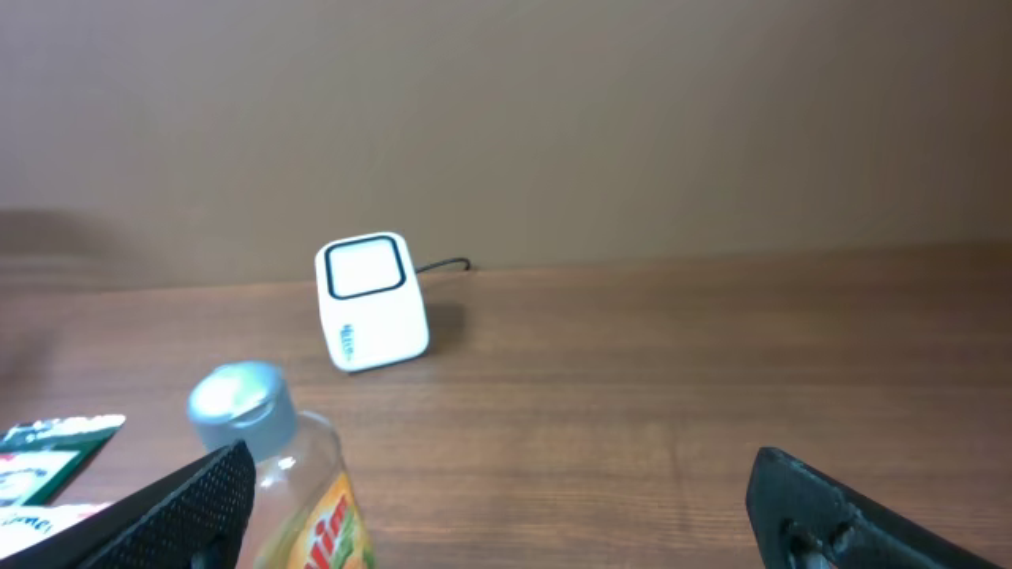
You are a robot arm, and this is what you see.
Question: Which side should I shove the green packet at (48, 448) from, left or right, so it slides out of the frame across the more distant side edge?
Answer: left

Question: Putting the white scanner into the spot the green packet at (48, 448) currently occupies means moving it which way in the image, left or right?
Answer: left

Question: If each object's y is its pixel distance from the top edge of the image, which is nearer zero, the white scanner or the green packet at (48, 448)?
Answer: the white scanner

